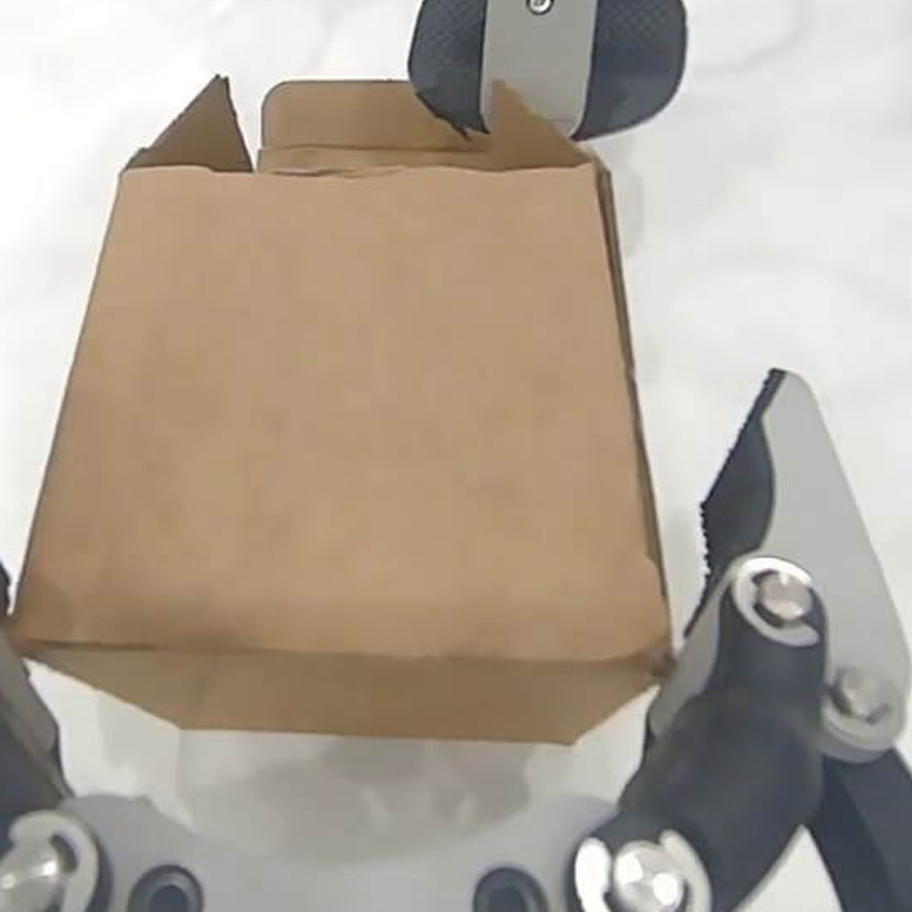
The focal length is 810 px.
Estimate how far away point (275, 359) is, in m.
0.113
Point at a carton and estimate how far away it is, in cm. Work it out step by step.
Location: (348, 381)
Endpoints: (66, 395), (639, 420)
Size in pixels = √((639 - 66)² + (420 - 395)²) = 574 px
Real size ≈ 7.9 cm
Depth = focal length × real size / size in pixels = 810 × 7.9 / 574 = 11.1 cm
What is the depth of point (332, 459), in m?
0.106
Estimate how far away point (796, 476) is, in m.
0.100
